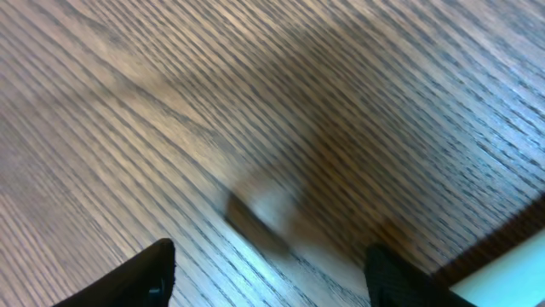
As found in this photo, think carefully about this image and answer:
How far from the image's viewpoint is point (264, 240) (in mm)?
110

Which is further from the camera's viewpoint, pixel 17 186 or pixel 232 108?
pixel 17 186

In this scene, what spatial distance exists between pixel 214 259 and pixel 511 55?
0.126m

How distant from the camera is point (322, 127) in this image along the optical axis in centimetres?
9.9

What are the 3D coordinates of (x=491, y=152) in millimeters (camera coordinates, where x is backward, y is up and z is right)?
(-83, 1, 66)

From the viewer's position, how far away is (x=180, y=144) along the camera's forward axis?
119 millimetres

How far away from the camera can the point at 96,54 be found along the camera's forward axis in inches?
5.15

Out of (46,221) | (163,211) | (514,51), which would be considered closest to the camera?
(514,51)

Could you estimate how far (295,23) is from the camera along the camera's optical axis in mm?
98

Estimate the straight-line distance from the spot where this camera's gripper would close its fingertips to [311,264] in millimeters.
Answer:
20

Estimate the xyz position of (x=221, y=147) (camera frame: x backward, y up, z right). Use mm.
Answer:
(-113, 3, -21)

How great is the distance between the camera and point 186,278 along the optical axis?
0.125 metres

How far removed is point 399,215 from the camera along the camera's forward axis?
0.305 ft

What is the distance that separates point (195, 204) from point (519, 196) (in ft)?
0.373

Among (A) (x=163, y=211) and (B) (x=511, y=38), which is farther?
(A) (x=163, y=211)

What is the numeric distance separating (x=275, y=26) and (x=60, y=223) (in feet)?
0.503

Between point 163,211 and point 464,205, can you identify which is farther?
point 163,211

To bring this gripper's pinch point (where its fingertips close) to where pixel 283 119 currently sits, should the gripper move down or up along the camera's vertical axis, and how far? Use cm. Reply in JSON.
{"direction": "up", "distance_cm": 4.7}

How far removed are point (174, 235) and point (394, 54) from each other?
0.377 feet

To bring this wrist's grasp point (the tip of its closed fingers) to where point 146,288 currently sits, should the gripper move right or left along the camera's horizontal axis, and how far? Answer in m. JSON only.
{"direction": "left", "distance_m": 0.034}

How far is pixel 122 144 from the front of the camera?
13.1 centimetres

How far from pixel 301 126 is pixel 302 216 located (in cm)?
3.3

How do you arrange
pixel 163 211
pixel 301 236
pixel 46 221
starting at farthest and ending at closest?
pixel 46 221 > pixel 163 211 > pixel 301 236

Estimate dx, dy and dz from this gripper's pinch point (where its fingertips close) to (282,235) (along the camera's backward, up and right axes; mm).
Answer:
(-12, 2, 4)

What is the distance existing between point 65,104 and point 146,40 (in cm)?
6.1

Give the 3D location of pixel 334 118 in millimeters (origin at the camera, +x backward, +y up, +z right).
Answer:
(-97, 12, 21)

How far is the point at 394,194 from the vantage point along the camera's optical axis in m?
0.093
